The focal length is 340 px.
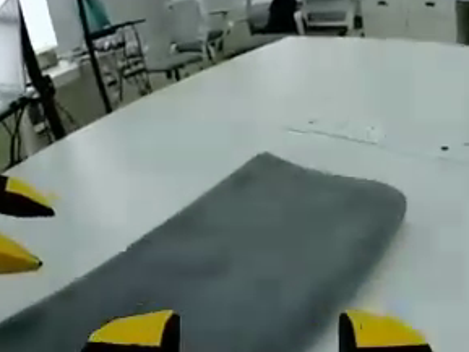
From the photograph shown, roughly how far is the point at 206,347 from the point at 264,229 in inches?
4.72

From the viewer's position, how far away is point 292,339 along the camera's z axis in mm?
207

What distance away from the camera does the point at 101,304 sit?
0.868 feet

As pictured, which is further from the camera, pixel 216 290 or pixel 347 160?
pixel 347 160

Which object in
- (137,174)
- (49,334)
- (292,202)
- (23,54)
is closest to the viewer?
(49,334)

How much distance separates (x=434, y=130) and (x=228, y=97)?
403mm

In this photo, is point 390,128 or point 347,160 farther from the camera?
point 390,128

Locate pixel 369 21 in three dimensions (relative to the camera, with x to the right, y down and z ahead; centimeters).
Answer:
(108.5, -124.8, 243.8)

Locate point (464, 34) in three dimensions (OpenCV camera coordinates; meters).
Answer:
(1.750, -1.068, 2.030)

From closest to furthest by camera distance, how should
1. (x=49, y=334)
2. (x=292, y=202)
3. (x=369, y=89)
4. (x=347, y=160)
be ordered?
(x=49, y=334) < (x=292, y=202) < (x=347, y=160) < (x=369, y=89)

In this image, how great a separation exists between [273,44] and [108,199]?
2.739 ft

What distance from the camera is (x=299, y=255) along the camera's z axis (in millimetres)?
266

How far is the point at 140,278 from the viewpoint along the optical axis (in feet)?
0.941

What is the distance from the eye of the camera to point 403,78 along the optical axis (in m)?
0.580

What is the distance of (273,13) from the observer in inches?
102.80

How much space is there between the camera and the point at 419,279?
0.224 m

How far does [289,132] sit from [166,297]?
0.304m

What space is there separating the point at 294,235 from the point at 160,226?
5.37 inches

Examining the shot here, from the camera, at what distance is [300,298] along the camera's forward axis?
231mm

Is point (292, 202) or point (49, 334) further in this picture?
point (292, 202)

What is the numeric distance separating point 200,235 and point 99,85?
6.018ft

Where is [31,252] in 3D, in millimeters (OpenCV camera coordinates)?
(-250, 95, 363)

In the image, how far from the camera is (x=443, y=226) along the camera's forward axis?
261 millimetres
